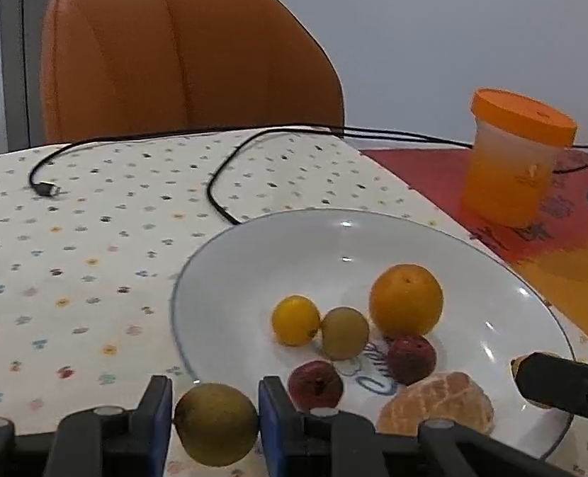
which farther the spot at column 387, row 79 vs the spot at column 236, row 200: the spot at column 387, row 79
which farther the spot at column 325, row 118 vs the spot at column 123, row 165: the spot at column 325, row 118
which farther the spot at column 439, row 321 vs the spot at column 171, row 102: the spot at column 171, row 102
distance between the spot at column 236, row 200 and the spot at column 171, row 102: 12.4 inches
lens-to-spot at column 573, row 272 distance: 16.2 inches
